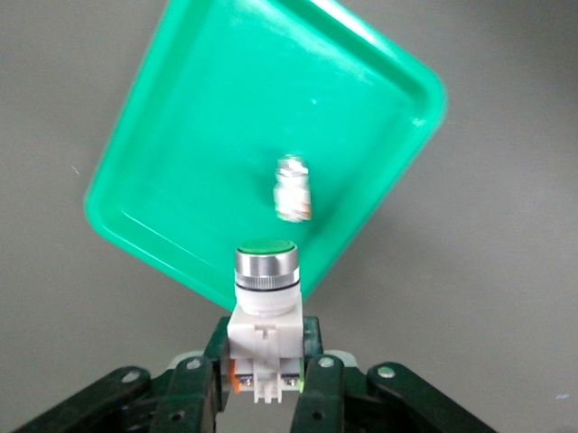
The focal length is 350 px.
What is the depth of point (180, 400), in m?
0.09
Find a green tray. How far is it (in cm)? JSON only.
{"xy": [246, 83], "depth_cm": 35.2}
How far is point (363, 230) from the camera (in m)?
0.40
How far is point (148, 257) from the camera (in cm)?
40.1
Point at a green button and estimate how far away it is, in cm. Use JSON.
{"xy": [264, 247], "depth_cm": 15.0}
